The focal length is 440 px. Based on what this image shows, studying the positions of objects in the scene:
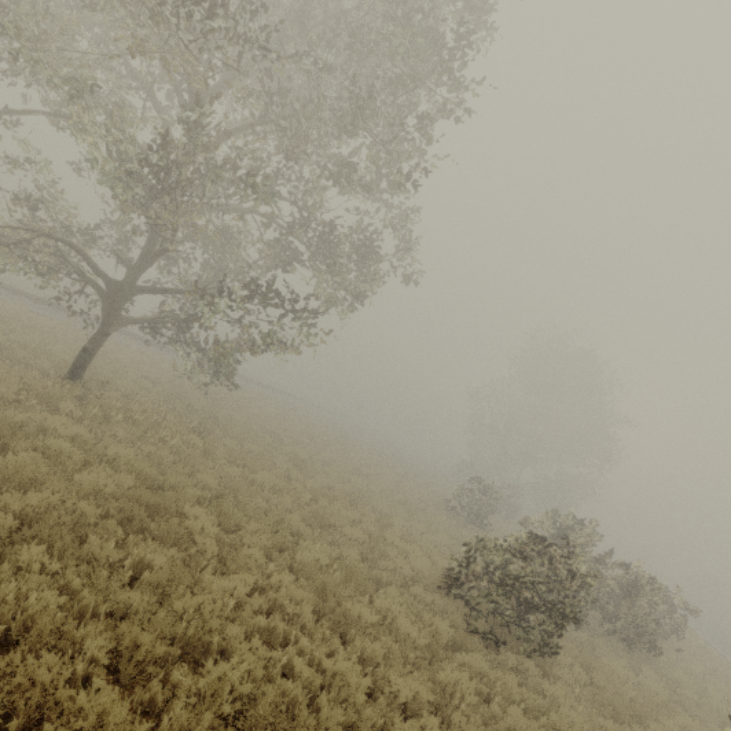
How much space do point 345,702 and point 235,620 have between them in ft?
6.50

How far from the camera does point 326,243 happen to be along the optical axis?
14.0m

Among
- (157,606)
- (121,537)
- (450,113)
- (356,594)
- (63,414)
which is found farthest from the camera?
(450,113)

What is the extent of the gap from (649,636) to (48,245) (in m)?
22.8

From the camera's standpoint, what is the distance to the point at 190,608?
5482 millimetres

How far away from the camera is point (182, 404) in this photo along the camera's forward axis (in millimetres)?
17322

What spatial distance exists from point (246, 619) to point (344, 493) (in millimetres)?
9569

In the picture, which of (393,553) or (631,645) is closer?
(393,553)

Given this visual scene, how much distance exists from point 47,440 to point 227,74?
11436 millimetres

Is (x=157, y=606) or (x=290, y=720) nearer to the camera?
(x=290, y=720)

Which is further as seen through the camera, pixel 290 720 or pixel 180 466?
pixel 180 466

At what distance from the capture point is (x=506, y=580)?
30.8ft

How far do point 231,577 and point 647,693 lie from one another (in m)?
10.7

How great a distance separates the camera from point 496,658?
353 inches

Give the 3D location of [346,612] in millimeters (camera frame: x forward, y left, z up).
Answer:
(7384, 325, -4268)

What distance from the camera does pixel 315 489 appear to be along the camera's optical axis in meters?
14.4

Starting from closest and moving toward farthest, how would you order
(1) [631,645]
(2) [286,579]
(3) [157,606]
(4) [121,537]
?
(3) [157,606] → (4) [121,537] → (2) [286,579] → (1) [631,645]

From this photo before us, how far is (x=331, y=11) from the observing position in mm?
14799

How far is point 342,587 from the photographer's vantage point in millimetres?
8890

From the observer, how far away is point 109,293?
43.8 ft
